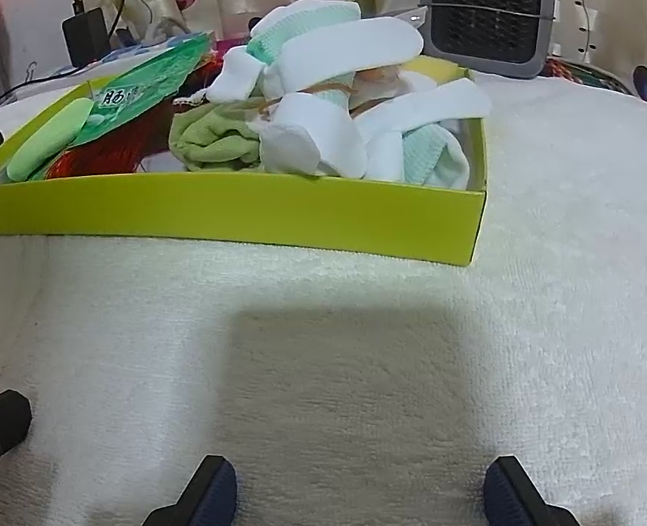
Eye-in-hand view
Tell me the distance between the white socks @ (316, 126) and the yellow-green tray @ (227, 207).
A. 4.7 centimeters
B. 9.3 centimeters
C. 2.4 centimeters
A
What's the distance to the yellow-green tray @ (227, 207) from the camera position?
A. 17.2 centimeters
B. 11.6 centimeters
A
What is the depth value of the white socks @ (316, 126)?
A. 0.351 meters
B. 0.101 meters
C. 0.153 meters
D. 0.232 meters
C
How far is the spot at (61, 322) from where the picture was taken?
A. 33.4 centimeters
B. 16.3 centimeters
B
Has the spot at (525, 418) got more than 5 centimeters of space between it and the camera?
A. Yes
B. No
A
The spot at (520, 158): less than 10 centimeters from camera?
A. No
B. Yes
A
